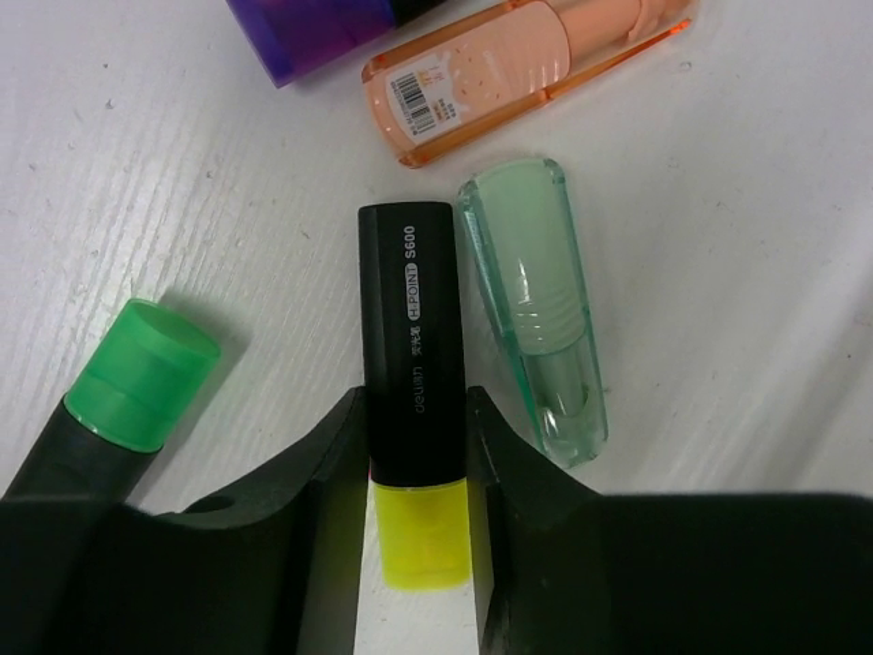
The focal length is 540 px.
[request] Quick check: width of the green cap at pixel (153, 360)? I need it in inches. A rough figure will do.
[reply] About 1 inch.
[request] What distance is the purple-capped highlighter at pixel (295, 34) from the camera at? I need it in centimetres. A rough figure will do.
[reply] Roughly 12 centimetres.
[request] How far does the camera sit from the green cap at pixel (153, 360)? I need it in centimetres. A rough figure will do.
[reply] About 13 centimetres from the camera.
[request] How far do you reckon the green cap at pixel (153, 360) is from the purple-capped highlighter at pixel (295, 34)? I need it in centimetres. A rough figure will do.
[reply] Best guess: 8 centimetres.
